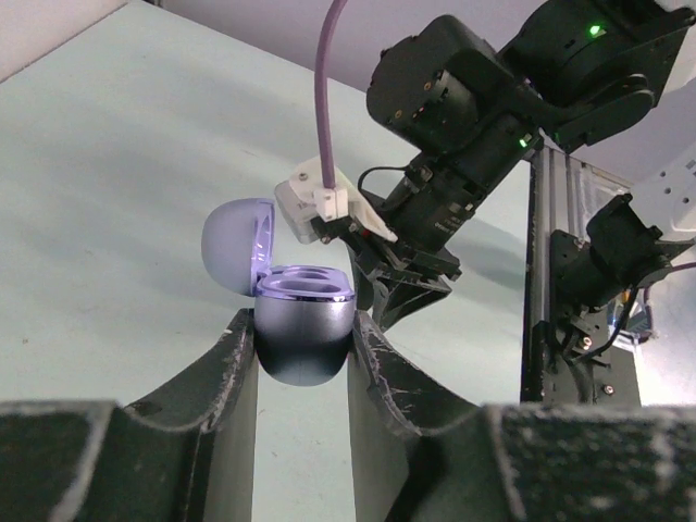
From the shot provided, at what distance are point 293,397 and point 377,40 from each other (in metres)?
0.596

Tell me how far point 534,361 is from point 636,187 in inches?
8.34

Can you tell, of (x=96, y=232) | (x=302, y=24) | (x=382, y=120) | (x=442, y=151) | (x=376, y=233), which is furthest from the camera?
(x=302, y=24)

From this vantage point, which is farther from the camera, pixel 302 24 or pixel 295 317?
pixel 302 24

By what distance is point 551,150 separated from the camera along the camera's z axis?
82.5cm

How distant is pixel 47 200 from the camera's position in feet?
1.543

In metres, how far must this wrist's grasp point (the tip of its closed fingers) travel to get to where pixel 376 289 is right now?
0.219

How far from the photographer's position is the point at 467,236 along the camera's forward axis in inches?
24.87

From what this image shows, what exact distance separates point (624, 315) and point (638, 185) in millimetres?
160

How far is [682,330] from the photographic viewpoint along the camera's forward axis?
0.640 meters

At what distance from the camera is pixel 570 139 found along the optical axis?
29.5 cm

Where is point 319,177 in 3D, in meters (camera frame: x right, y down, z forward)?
(-0.019, -0.053, 0.300)

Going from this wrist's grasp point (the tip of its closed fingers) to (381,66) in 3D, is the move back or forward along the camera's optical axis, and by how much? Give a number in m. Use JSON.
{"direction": "forward", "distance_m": 0.138}

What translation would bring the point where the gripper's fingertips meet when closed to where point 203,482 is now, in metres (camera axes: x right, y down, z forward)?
(-0.005, 0.008, -0.093)

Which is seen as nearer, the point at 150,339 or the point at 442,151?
the point at 442,151

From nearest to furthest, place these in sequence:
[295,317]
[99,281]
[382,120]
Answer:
[295,317] < [382,120] < [99,281]

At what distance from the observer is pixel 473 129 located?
0.294 meters

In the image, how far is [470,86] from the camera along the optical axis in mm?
272

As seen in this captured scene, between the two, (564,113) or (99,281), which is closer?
(564,113)

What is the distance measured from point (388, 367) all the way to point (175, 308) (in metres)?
0.387

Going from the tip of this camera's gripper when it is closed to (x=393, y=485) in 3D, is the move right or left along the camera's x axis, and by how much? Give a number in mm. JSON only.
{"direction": "right", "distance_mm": 18}

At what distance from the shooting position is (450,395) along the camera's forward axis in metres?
0.084

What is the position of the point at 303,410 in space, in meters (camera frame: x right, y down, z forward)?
(-0.041, 0.135, 0.421)

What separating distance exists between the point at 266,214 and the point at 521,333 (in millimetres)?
498

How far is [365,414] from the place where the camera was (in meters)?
0.088

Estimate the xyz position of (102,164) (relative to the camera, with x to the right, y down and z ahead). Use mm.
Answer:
(-285, -112, 521)
